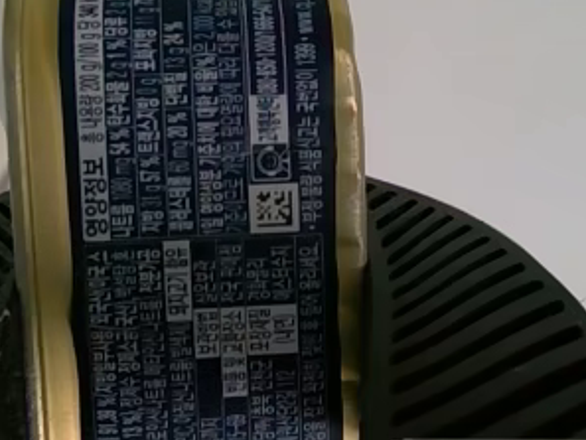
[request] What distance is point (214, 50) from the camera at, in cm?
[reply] 10.2 cm
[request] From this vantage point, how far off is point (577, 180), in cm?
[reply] 67.3 cm
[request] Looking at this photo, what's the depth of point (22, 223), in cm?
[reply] 10.0 cm
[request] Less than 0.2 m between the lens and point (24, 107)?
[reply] yes
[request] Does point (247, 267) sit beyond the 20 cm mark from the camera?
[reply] no
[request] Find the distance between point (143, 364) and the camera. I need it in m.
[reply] 0.105 m
